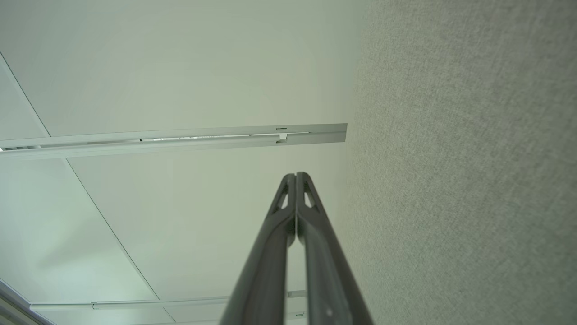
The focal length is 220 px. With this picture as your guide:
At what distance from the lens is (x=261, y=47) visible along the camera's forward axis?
0.612 meters

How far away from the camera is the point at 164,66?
63.2 cm

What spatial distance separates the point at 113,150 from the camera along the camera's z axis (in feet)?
2.439

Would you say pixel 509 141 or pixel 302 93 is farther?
pixel 302 93

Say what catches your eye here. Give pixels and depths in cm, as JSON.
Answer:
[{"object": "metal rail", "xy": [180, 137], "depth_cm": 75.2}]

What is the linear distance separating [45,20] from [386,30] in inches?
33.86

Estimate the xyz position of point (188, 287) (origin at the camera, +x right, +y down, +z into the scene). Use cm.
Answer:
(-52.9, 66.8, 117.7)

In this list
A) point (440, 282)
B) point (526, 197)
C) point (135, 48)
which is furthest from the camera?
point (135, 48)

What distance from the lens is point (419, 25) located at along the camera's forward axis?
0.183m

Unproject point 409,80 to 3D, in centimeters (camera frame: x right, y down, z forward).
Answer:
(11.1, -7.5, 20.0)

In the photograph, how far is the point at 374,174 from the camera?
0.280m

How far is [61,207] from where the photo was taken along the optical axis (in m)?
0.844

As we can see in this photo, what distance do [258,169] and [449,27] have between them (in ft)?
2.349

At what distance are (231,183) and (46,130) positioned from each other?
0.647 metres

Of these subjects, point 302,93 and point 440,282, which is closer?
point 440,282

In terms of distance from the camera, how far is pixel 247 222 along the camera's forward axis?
0.951 meters

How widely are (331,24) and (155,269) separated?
127.4 cm

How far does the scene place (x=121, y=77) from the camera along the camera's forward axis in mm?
644
